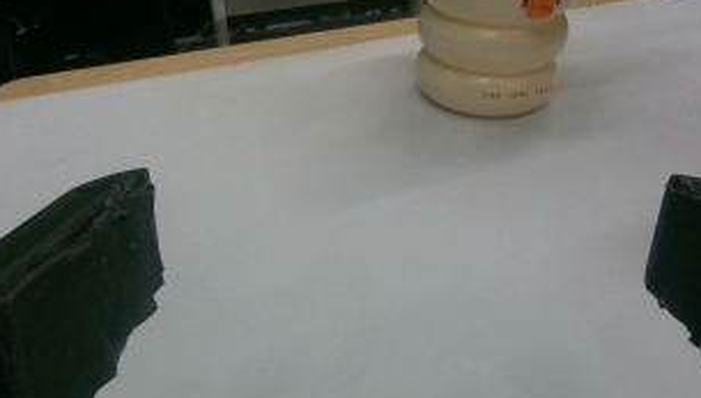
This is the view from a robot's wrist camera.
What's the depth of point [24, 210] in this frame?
Around 0.273 meters
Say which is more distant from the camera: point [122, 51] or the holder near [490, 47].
Point [122, 51]
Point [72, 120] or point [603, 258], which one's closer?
Point [603, 258]
